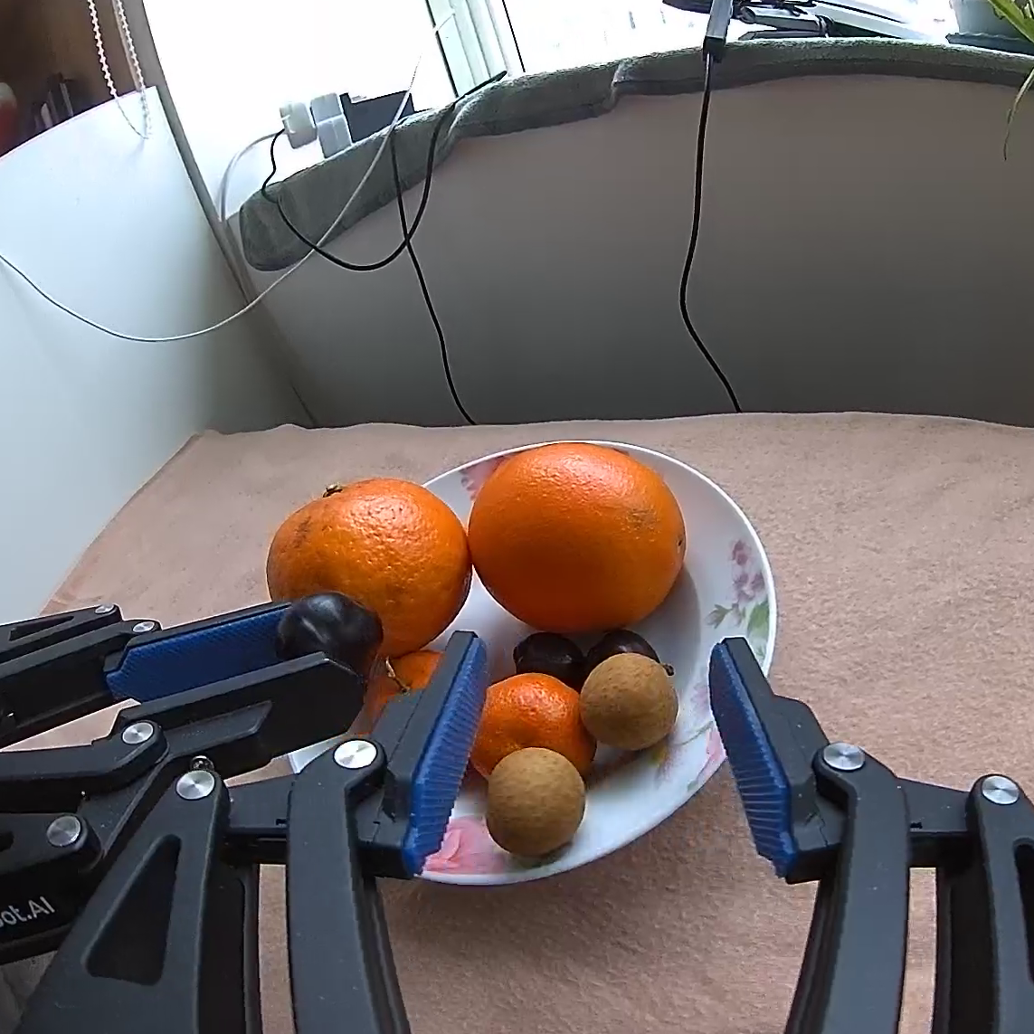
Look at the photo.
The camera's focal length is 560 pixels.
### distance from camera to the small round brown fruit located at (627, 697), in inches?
Maybe 5.3 in.

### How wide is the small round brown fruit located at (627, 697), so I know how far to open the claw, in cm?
About 2.5 cm.

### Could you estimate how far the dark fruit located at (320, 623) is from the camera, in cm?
Roughly 10.6 cm.

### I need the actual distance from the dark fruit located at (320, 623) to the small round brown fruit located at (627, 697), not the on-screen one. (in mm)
76 mm or so.

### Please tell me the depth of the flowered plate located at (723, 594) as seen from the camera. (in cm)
About 17.3 cm.

